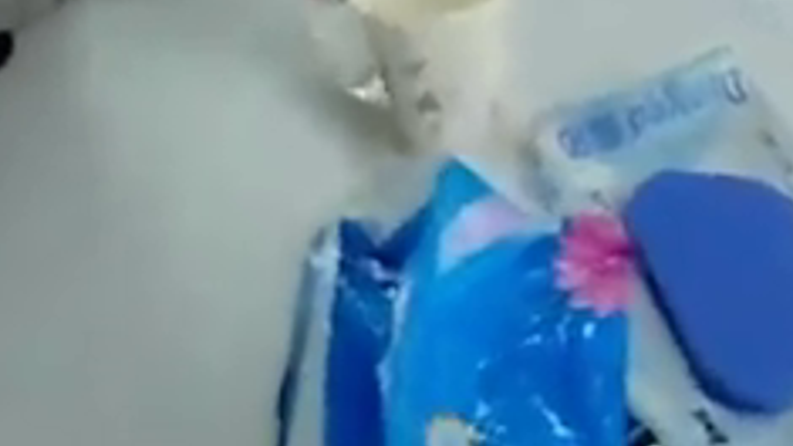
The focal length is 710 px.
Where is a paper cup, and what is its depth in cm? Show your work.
Location: (433, 8)
Endpoints: (376, 52), (504, 52)
Size in pixels = 504 - 376 = 128 px
Actual size: about 5.3 cm
Distance = focal length * actual size / size in pixels = 710 * 5.3 / 128 = 29.4 cm
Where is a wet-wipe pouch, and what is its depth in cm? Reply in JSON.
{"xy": [791, 376], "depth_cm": 22.0}
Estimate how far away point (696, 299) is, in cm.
24.3
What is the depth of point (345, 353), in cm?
22.4
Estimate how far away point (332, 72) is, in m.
0.370
